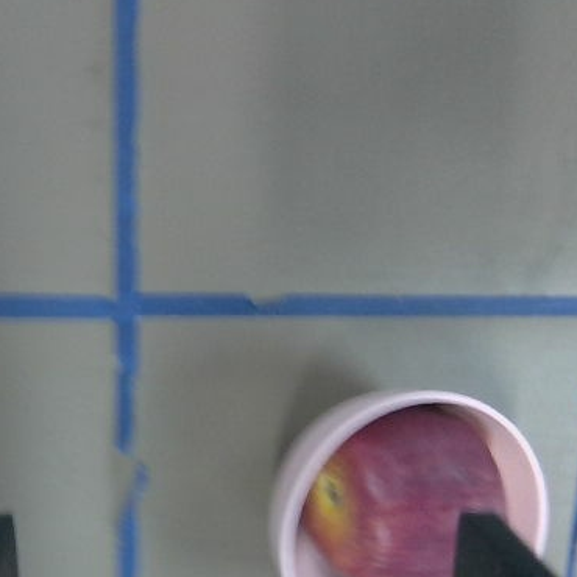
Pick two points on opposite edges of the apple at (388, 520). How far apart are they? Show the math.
Real span: about 7.9 cm
Opposite edges: (343, 574), (470, 424)
Apparent span = sqrt((470 - 343)^2 + (574 - 424)^2) = 197 px
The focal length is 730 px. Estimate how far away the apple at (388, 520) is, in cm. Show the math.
Depth = focal length * real span / apparent span = 730 * 7.9 / 197 = 29.3 cm
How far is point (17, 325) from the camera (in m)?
0.288
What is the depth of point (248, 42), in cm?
28.6
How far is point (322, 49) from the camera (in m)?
0.293
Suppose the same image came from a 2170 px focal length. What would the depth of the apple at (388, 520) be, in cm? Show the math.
Depth = focal length * real span / apparent span = 2170 * 7.9 / 197 = 87.0 cm
